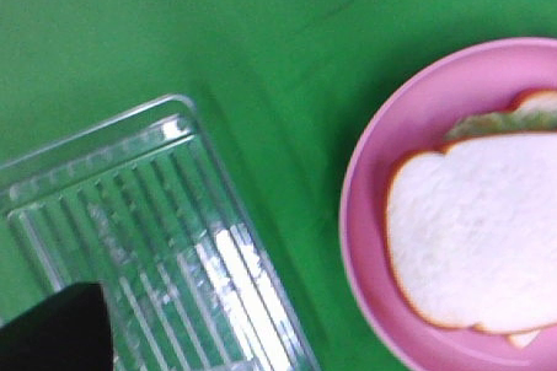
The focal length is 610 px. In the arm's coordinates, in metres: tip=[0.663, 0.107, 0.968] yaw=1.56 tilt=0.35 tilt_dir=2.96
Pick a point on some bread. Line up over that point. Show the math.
Bread: at (510, 225)
Where the gripper would land: (317, 208)
Gap right in the image: about 0.098 m
Gap up in the image: about -0.004 m
Image right, in the arm's axes = (cos(yaw), sin(yaw)) = (cos(1.56), sin(1.56)) = (0.011, 1.000)
Image up, in the arm's axes = (-sin(yaw), cos(yaw)) = (-1.000, 0.011)
Move = gap right * image right + gap up * image up = 0.098 * (0.011, 1.000) + (-0.004) * (-1.000, 0.011) = (0.005, 0.098) m
Target = tip + move = (0.663, 0.107) + (0.005, 0.098) = (0.668, 0.205) m
Distance to move = sqrt(0.005^2 + 0.098^2) = 0.098 m
Lined up before the move (within 0.02 m)? 0.098 >= 0.02, so no
